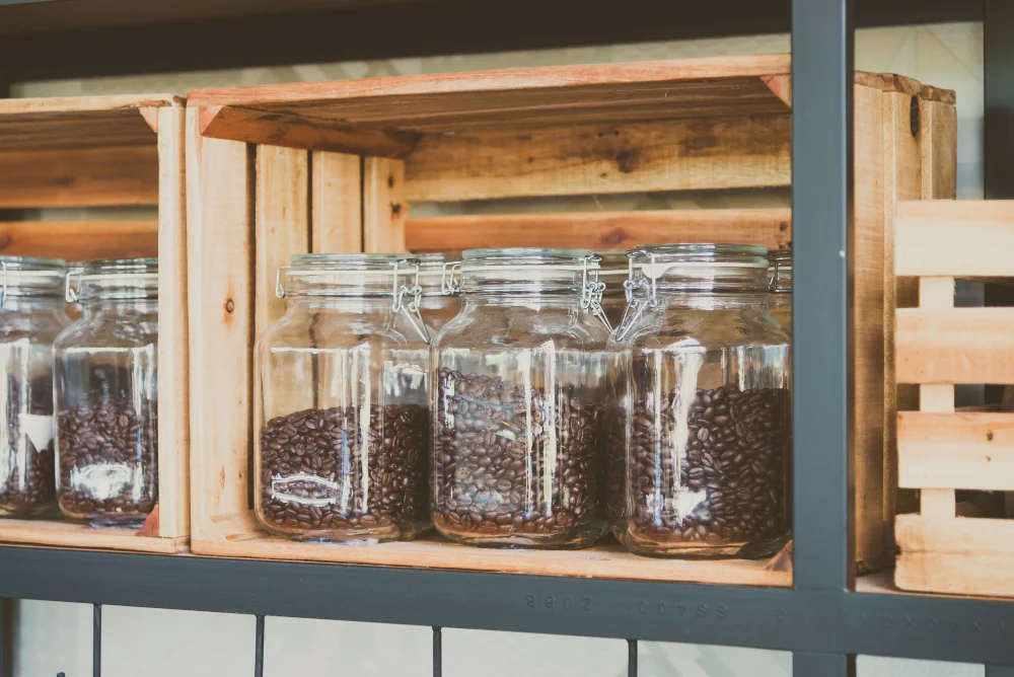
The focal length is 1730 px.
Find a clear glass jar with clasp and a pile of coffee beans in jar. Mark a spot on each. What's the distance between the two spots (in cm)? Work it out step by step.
Clear glass jar with clasp: at (702, 405), depth: about 117.2 cm
Pile of coffee beans in jar: at (515, 464), depth: about 120.7 cm
Difference across the image: about 13.4 cm
Depth difference = 120.7 - 117.2 = 3.5 cm
Distance = sqrt(difference across the image^2 + depth difference^2) = sqrt(13.4^2 + 3.5^2) = 13.8 cm
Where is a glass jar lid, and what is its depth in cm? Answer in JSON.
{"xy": [701, 268], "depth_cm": 120.4}
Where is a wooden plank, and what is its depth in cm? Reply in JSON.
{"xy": [521, 95], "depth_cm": 122.3}
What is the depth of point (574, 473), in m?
1.218
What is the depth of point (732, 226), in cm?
141.2
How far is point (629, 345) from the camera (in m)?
1.213
